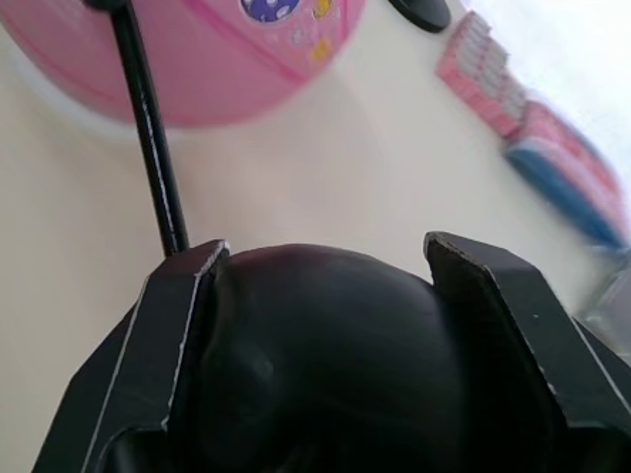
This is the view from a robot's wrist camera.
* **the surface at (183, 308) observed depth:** 71 millimetres
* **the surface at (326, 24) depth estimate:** 225 millimetres
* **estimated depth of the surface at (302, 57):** 229 millimetres
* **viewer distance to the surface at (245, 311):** 72 millimetres
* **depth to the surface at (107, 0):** 151 millimetres
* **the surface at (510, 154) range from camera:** 510 millimetres
